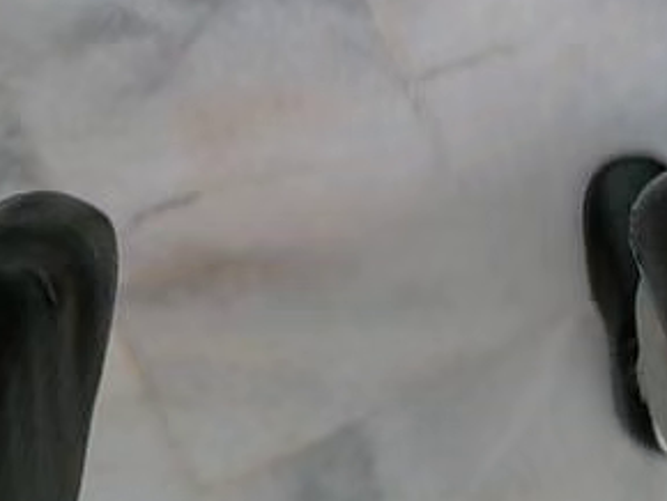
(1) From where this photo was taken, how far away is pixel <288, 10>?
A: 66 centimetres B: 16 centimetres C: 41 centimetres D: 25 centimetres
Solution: A
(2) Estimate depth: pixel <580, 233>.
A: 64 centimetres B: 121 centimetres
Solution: A
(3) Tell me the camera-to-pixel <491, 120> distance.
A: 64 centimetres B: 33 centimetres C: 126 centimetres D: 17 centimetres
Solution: A
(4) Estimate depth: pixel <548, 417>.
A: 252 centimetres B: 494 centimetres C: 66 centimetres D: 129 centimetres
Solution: C
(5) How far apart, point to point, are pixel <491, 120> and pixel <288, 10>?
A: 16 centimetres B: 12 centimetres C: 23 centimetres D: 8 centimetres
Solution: A
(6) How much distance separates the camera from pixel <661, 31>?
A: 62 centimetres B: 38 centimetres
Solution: A
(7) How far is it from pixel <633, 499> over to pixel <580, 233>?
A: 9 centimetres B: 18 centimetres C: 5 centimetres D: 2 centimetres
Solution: B
